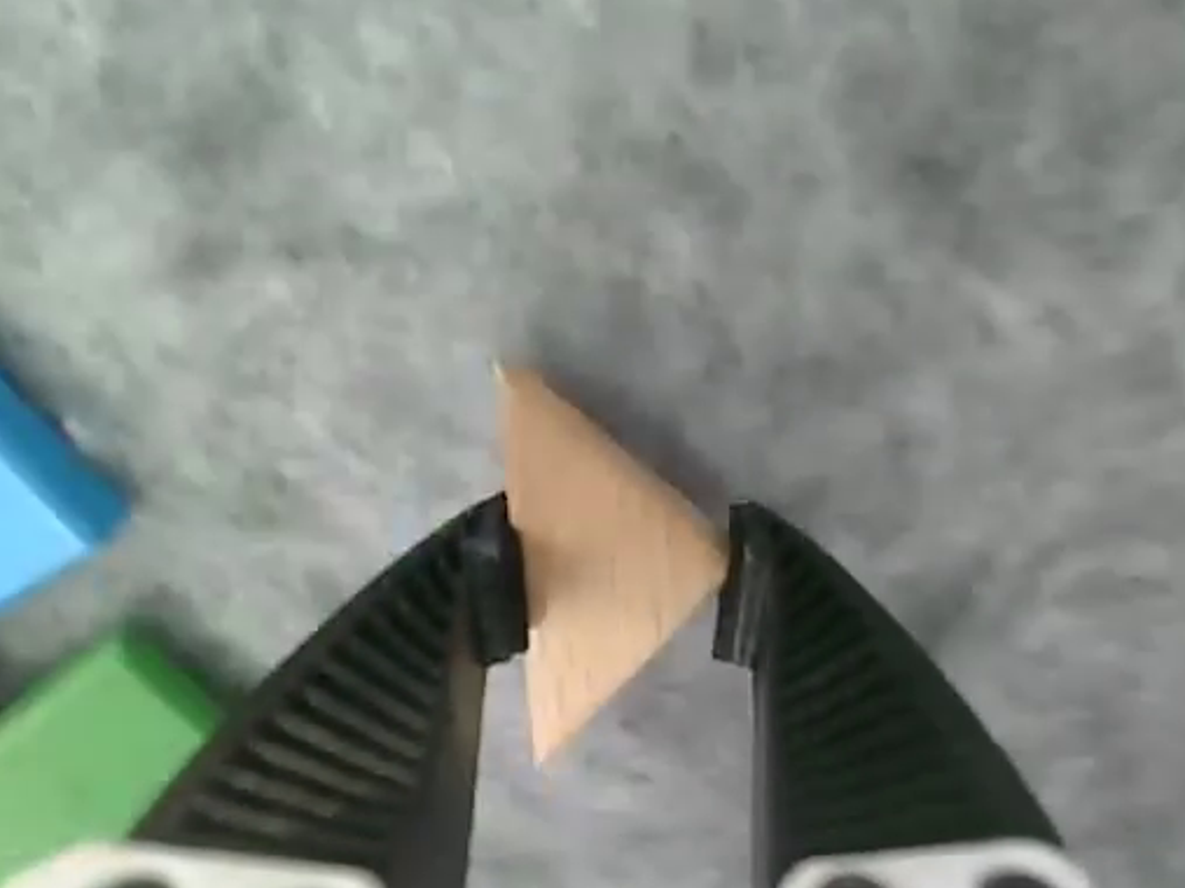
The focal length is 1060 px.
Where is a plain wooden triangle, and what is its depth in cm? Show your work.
Pixel: (597, 512)
Endpoints: (524, 562), (724, 542)
Size in the image = sqrt((724 - 524)^2 + (562 - 542)^2) = 201 px
True size ≈ 2.1 cm
Distance from the camera = focal length * true size / size in the image = 1060 * 2.1 / 201 = 11.1 cm
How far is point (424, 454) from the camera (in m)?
0.12
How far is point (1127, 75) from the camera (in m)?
0.10
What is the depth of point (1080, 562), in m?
0.12
